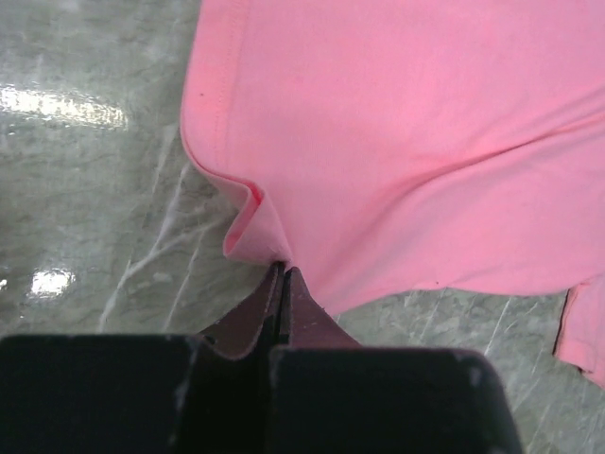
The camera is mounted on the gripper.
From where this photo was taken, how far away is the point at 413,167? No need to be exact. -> The camera is 0.25 m from the point at 413,167.
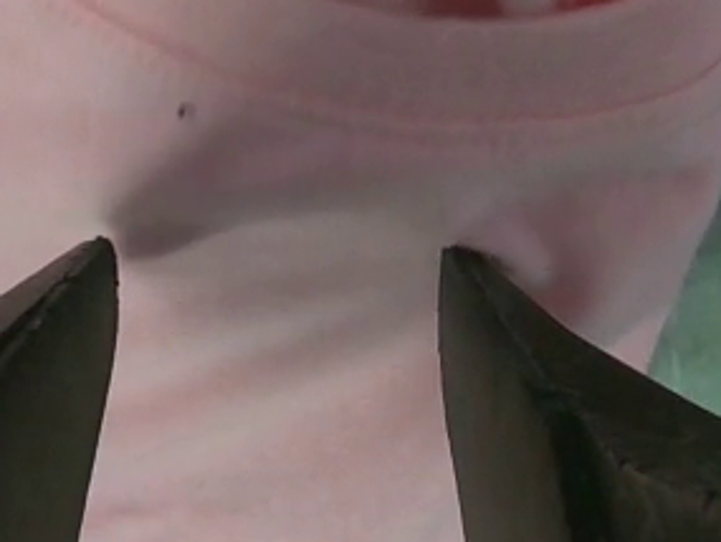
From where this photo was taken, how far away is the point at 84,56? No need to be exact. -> The camera is 0.13 m from the point at 84,56.
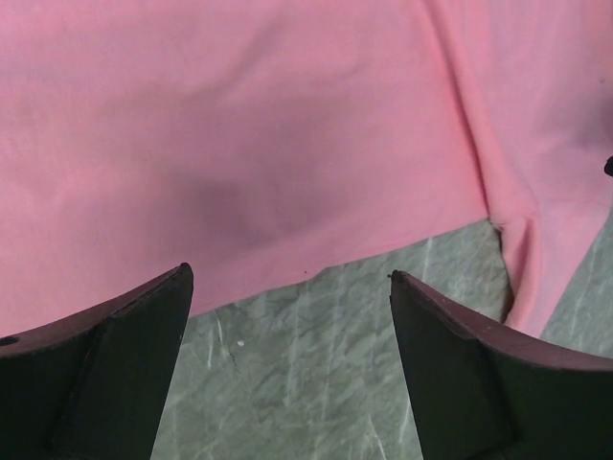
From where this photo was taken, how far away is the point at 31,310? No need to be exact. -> The camera is 0.17 m from the point at 31,310.
